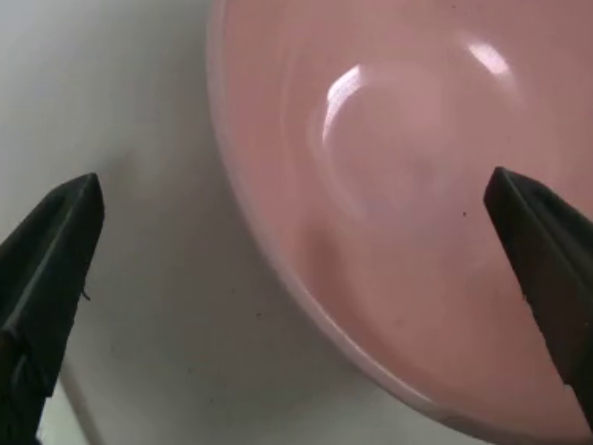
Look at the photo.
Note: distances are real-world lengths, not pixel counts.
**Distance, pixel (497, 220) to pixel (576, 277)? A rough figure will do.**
30 millimeters.

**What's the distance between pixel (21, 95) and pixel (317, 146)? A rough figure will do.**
92 millimeters.

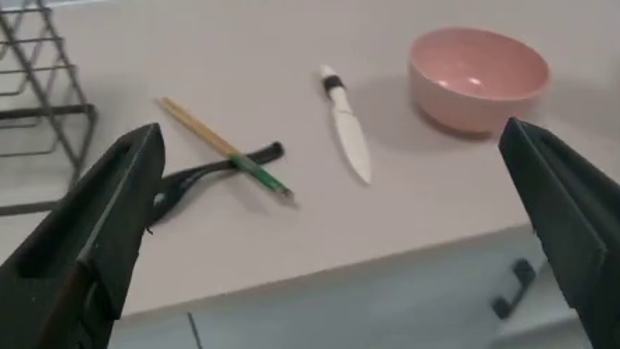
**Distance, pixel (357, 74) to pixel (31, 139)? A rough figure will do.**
379 millimeters.

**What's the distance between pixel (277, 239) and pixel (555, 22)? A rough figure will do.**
623 millimeters.

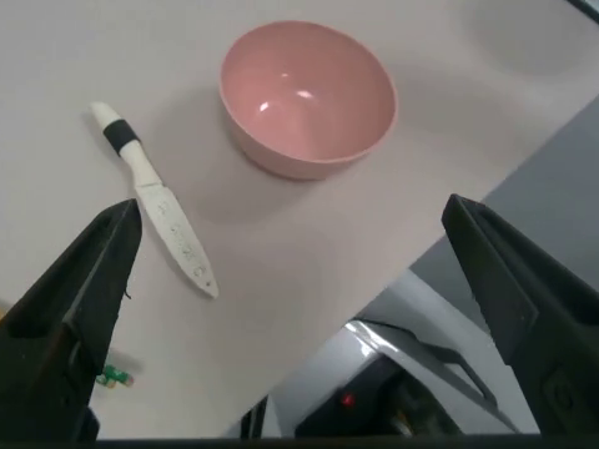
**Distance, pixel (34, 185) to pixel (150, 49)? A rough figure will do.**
182 millimeters.

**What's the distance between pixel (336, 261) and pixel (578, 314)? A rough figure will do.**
252 millimeters.

